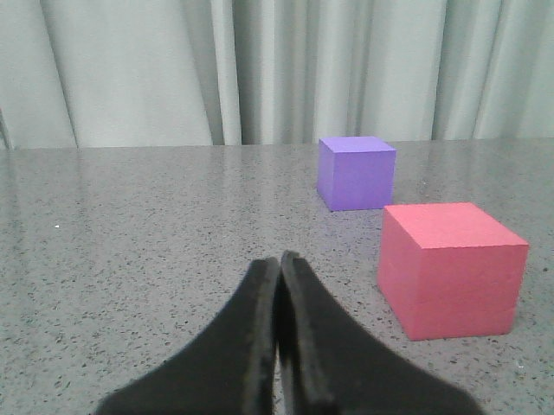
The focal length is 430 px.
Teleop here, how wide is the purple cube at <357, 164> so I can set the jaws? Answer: ~3.0 inches
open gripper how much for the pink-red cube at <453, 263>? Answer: ~3.4 inches
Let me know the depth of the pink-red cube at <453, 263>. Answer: ~9.1 inches
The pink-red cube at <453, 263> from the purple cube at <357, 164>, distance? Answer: ~7.3 inches
